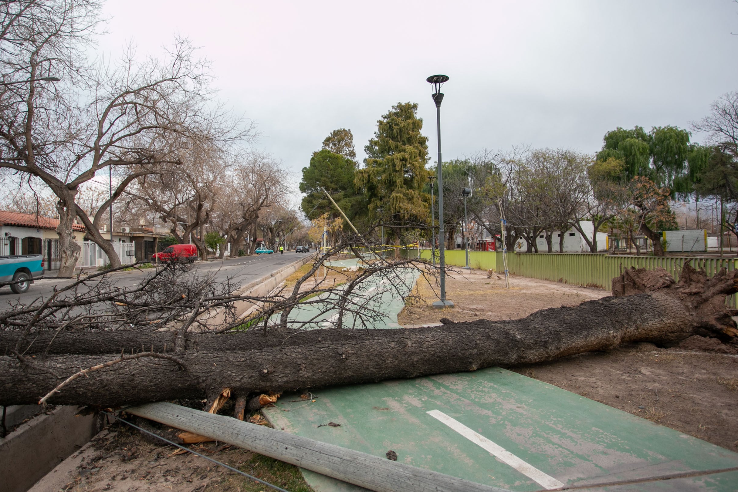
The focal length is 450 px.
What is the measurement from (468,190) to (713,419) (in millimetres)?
15903

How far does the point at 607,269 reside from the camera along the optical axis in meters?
15.6

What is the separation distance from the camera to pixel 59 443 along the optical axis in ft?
15.1

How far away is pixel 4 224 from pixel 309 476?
1229 inches

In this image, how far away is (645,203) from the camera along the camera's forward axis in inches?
1133

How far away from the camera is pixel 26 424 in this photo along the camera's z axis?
4271 millimetres

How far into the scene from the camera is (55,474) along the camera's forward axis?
345 centimetres

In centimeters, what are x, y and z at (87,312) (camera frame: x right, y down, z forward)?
(-361, 85, 574)

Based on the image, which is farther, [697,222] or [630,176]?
[697,222]

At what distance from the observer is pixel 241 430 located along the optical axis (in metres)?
3.38

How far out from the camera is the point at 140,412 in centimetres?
393

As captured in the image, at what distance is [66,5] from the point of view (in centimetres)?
1093

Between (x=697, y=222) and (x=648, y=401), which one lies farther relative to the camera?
(x=697, y=222)

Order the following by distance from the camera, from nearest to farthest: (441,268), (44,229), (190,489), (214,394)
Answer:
(190,489) → (214,394) → (441,268) → (44,229)

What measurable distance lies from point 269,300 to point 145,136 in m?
19.1

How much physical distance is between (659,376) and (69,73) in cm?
1643

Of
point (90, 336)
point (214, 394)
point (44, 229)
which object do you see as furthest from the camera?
point (44, 229)

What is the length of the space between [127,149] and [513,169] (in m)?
23.8

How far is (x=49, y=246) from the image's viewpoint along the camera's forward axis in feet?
99.8

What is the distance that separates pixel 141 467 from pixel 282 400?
136 centimetres

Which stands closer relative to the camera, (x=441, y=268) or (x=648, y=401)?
(x=648, y=401)

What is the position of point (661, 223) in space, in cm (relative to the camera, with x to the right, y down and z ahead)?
(2382, -186, 3733)

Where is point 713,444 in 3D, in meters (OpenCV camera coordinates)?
(2.51, 1.44, 3.38)
